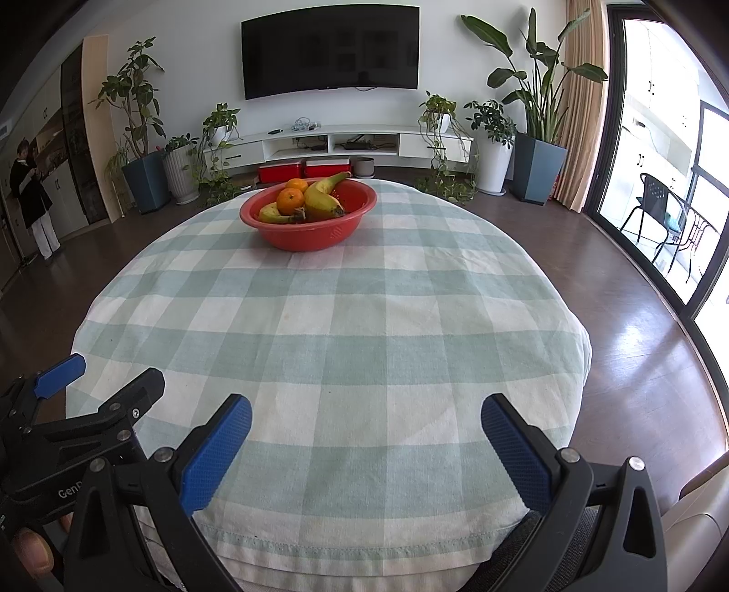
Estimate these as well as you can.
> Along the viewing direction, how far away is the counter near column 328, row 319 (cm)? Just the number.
26.5
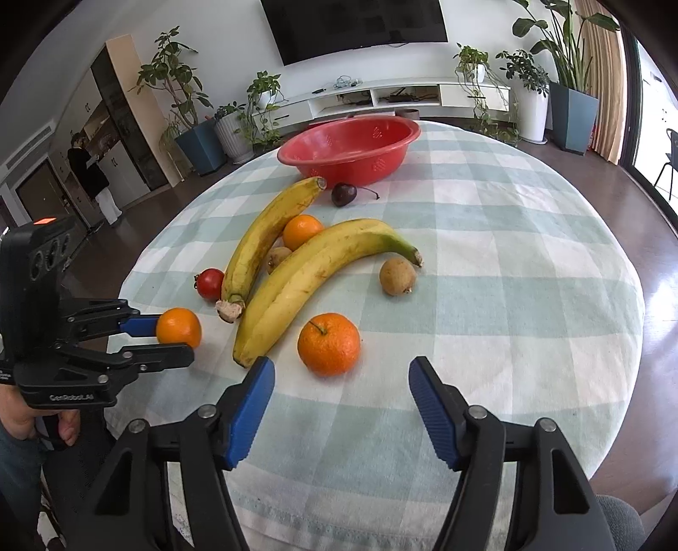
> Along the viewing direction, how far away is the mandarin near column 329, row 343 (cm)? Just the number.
14.3
